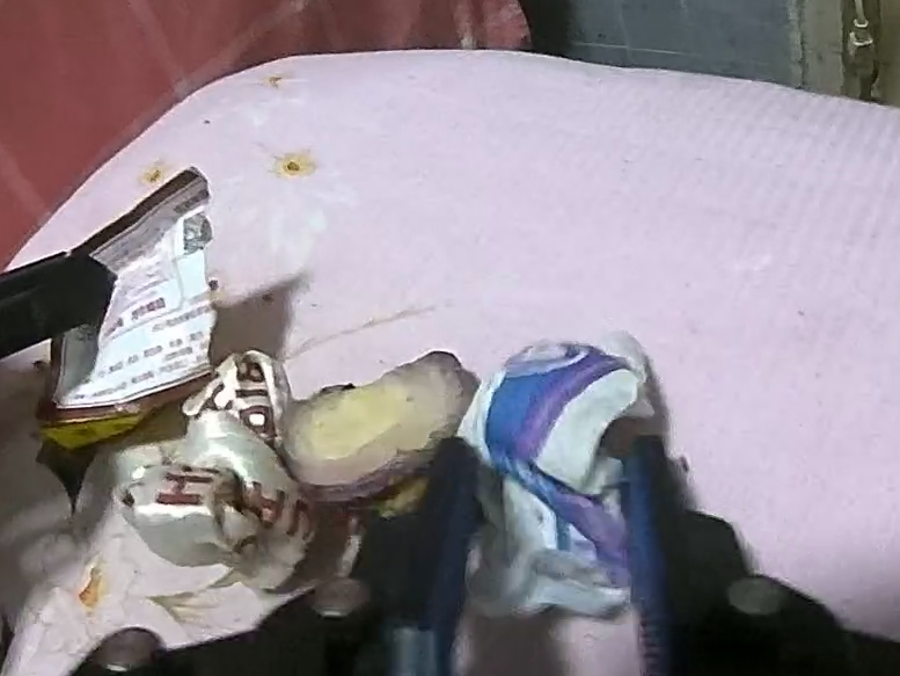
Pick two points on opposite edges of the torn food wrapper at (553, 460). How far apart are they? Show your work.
Physical size ~ 4.8 cm
Opposite edges: (549, 606), (558, 343)
Apparent size = sqrt((558 - 549)**2 + (606 - 343)**2) = 263 px
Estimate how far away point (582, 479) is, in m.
0.112
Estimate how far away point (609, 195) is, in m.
0.182
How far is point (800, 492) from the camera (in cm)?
11.5
